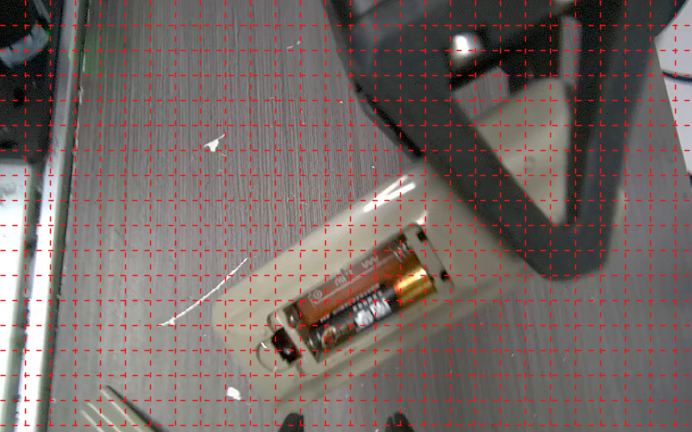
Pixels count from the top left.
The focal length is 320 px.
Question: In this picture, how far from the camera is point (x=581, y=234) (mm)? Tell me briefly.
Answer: The depth of point (x=581, y=234) is 83 mm.

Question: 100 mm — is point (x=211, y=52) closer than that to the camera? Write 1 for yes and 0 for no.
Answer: 0

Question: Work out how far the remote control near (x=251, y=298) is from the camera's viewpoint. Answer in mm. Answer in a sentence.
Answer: The remote control near (x=251, y=298) lies at roughly 104 mm from the camera.

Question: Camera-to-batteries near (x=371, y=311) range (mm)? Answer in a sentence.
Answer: From the lens, the batteries near (x=371, y=311) are about 101 mm away.

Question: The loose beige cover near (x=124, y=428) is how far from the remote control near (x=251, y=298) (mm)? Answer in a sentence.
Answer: The remote control near (x=251, y=298) and the loose beige cover near (x=124, y=428) are 194 mm apart.

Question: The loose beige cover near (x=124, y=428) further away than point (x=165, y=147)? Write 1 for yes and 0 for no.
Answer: 0

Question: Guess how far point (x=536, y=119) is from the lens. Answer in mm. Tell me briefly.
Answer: From the lens, point (x=536, y=119) is about 90 mm away.

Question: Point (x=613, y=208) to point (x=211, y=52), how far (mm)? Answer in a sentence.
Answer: A string stretched from point (x=613, y=208) to point (x=211, y=52) would measure 327 mm.

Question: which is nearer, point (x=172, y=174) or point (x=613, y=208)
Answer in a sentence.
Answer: In the comparison between point (x=172, y=174) and point (x=613, y=208), the closer to the camera is point (x=613, y=208).

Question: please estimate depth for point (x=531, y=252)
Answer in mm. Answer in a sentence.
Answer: Seen from the camera, point (x=531, y=252) lies at a depth of 85 mm.

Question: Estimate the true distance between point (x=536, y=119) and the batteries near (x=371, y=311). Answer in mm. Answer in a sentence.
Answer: A string stretched from point (x=536, y=119) to the batteries near (x=371, y=311) would measure 69 mm.

